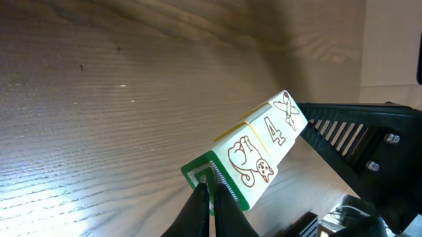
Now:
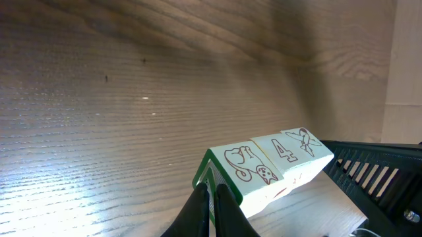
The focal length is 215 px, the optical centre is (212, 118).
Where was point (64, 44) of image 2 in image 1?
[34, 34]
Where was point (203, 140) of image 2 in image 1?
[184, 125]
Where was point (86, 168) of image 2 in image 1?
[68, 156]
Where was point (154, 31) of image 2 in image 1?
[127, 20]
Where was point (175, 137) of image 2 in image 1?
[156, 123]
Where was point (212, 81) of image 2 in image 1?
[189, 67]
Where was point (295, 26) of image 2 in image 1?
[268, 12]
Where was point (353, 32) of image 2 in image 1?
[326, 16]
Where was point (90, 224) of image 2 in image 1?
[77, 210]
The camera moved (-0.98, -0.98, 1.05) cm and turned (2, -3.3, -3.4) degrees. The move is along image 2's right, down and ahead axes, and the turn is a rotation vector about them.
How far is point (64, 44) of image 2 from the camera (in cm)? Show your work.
Same point in image 1: (34, 34)
Lens distortion: small
With the camera's turn undone = (34, 34) rotated by (-2, 3.3, 3.4) degrees = (61, 37)
Disparity in y = 37 - 44 = -7 px, too small to triangulate
Estimated depth ≈ 16.2 cm
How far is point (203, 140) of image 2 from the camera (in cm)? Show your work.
Same point in image 1: (184, 125)
Lens distortion: small
With the camera's turn undone = (184, 125) rotated by (-2, 3.3, 3.4) degrees = (196, 131)
Disparity in y = 131 - 140 = -9 px, too small to triangulate
Estimated depth ≈ 25.4 cm
